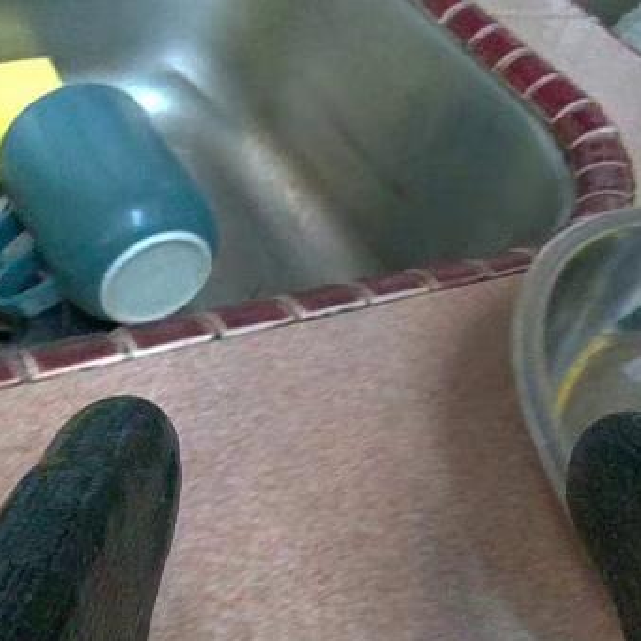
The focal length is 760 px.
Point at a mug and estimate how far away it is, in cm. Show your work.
Position in the image: (115, 215)
Opposite edges: (8, 194), (209, 211)
Size in pixels = sqrt((209 - 8)**2 + (211 - 194)**2) = 202 px
Real size ~ 9.3 cm
Depth = focal length * real size / size in pixels = 760 * 9.3 / 202 = 35.0 cm
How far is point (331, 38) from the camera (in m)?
0.39
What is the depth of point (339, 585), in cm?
13.3
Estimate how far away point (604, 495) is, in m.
0.10
